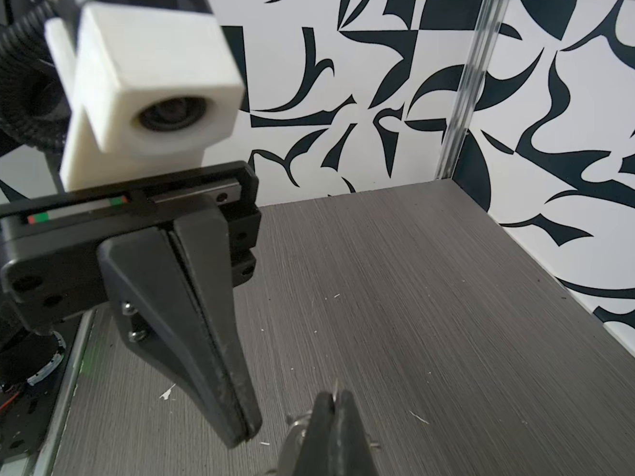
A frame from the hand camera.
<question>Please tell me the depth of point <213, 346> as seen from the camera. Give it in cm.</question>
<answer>12.2 cm.</answer>
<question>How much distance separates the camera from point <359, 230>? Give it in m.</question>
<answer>0.611 m.</answer>
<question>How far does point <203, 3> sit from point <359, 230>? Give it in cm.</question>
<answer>54.2 cm.</answer>
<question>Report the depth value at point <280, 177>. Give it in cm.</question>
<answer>71.1 cm.</answer>
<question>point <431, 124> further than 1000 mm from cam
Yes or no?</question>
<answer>No.</answer>
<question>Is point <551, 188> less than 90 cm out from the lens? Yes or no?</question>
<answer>Yes.</answer>
